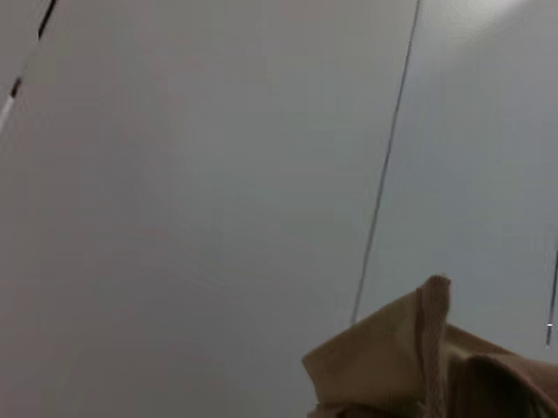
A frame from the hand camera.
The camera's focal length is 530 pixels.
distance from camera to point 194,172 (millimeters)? About 498 millimeters from the camera.
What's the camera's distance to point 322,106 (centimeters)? The camera is 60.2 centimeters from point 322,106.
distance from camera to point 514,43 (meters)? Roughly 0.862 meters.
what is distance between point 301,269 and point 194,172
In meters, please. Estimated: 0.155 meters.
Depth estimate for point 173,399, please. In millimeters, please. 464 millimeters.
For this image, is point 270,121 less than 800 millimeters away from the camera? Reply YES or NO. YES
